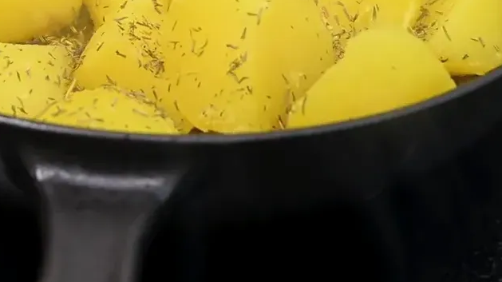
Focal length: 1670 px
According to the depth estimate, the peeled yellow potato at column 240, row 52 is 47.1 cm from the camera.
